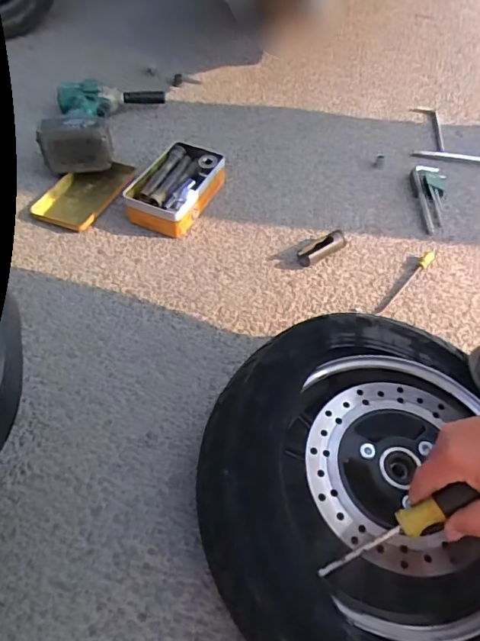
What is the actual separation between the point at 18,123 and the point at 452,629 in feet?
3.328

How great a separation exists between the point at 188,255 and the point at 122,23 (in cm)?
76.1

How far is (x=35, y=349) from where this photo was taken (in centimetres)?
60.3

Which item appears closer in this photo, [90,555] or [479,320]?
[90,555]

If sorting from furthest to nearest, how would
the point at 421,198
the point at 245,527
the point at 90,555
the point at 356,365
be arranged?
the point at 421,198
the point at 356,365
the point at 90,555
the point at 245,527

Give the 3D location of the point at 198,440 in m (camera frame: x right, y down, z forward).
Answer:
(-0.048, 0.138, 0.537)

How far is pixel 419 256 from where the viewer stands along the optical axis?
2.372ft

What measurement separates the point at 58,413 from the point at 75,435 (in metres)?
0.036

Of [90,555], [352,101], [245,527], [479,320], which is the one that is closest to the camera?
[245,527]

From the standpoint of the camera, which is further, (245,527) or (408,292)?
(408,292)

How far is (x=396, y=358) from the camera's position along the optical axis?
534mm

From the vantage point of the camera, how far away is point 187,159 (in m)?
0.791

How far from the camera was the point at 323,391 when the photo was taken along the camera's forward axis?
1.725 feet

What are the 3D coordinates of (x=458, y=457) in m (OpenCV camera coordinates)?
(0.161, 0.101, 0.344)

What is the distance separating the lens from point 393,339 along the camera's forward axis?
21.42 inches

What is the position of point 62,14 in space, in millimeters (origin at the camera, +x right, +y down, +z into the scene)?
(-447, -767, 1174)

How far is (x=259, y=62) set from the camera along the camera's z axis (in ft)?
3.455

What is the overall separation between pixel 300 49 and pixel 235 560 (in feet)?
3.548

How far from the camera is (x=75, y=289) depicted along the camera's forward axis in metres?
0.660

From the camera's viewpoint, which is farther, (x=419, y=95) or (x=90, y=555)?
(x=419, y=95)

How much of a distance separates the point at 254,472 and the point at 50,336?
0.343 meters

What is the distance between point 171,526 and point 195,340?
0.230m

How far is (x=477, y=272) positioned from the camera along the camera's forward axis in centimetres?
71.2
